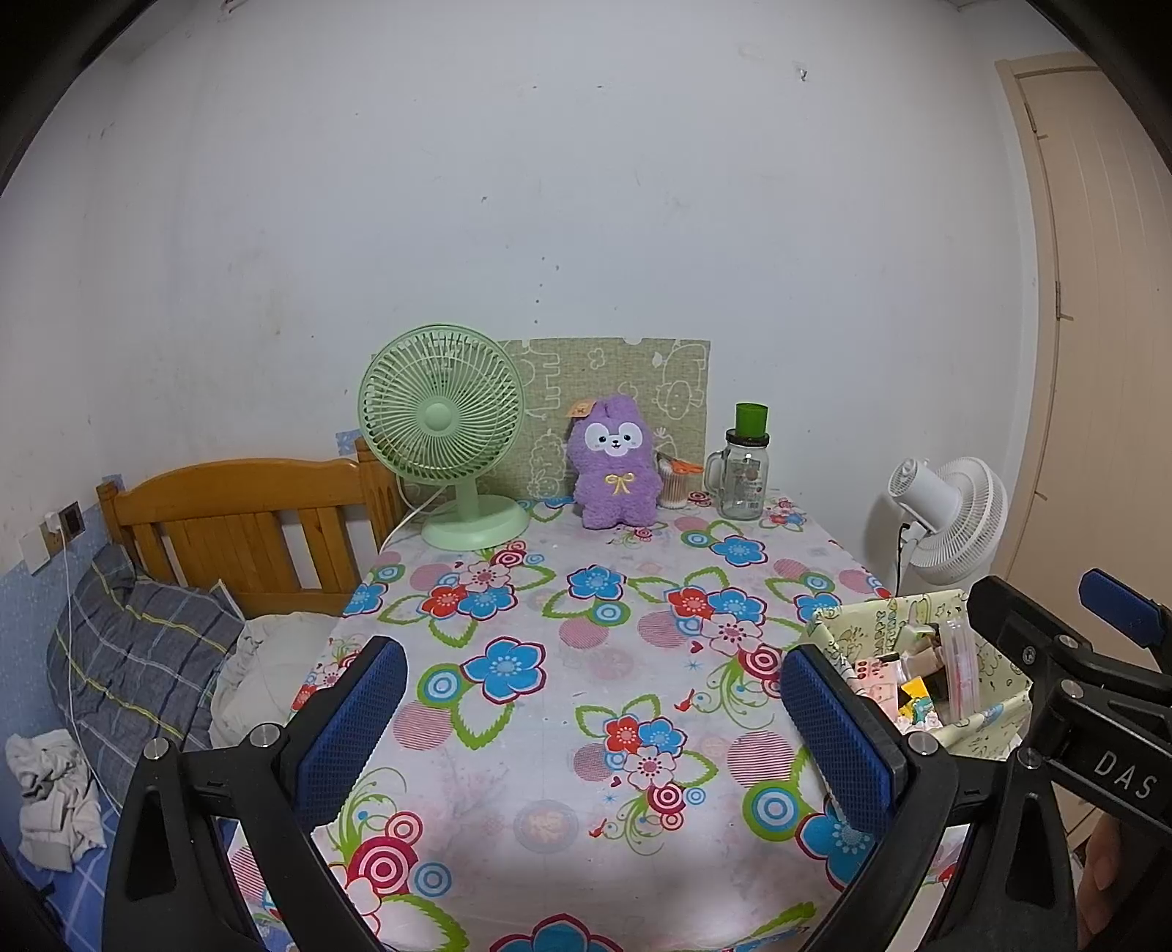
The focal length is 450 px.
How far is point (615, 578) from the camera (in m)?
0.58
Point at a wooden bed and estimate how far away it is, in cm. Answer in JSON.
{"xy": [242, 527], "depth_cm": 74.6}
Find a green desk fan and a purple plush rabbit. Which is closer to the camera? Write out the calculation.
Green desk fan: at (447, 439), depth ≈ 54.0 cm
Purple plush rabbit: at (615, 464), depth ≈ 69.3 cm
Depths: 54.0 < 69.3
Closer: green desk fan
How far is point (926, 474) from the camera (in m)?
0.71
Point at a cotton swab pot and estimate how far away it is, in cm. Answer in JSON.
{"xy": [674, 483], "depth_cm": 75.5}
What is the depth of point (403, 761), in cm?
31.3
